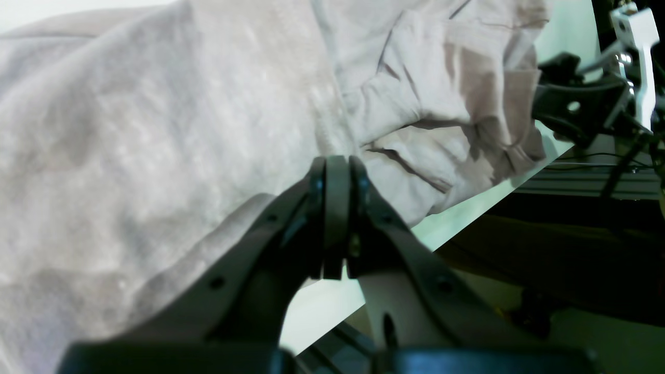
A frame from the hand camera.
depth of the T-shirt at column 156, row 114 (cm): 16
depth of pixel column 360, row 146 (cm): 23
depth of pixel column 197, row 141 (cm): 17
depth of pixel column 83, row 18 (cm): 14
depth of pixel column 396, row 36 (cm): 24
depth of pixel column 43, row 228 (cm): 13
